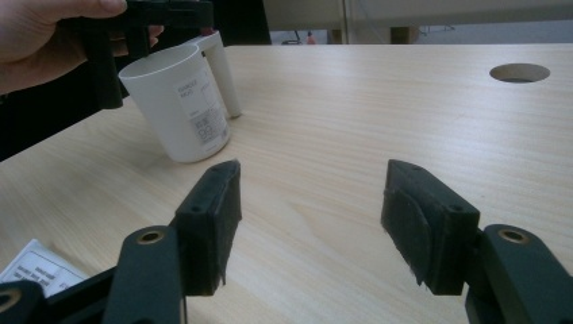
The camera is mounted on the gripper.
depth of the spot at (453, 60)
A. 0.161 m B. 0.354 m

B. 0.354 m

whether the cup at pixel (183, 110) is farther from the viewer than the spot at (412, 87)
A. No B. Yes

A. No

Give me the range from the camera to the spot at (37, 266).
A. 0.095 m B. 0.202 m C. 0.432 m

B. 0.202 m

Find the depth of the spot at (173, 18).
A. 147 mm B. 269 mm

B. 269 mm

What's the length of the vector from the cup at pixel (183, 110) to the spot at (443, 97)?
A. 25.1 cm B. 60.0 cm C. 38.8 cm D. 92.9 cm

A. 25.1 cm

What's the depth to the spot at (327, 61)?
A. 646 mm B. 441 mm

B. 441 mm

